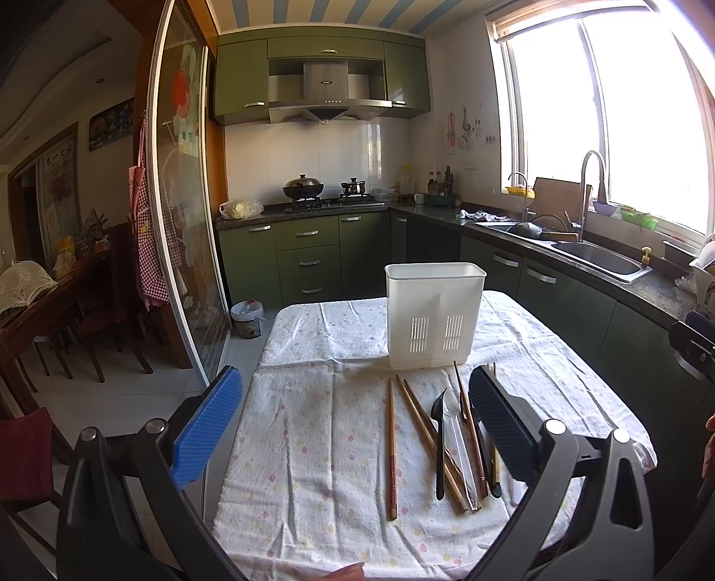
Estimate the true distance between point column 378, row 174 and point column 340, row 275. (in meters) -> 1.078 m.
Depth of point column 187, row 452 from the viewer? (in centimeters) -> 6.5 cm.
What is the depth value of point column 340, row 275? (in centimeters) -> 212.0 cm.
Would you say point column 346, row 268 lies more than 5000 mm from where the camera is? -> No.
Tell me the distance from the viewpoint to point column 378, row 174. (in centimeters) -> 242.7 cm.
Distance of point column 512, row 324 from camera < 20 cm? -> No.
